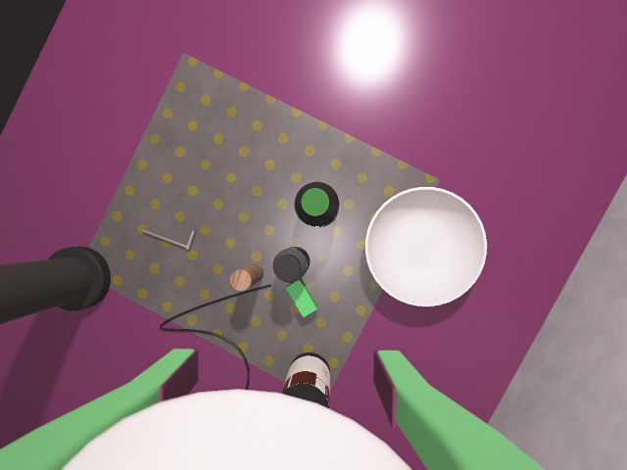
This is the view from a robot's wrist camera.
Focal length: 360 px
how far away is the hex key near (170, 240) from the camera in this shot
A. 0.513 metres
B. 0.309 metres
A
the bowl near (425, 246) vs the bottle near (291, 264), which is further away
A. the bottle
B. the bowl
B
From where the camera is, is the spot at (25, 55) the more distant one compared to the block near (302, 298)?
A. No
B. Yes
B
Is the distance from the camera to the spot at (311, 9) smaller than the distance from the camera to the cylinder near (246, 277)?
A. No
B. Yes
A
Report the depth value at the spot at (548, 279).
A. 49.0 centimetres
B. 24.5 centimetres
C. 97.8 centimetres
A
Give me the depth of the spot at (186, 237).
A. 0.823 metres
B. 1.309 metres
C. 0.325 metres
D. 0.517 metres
D
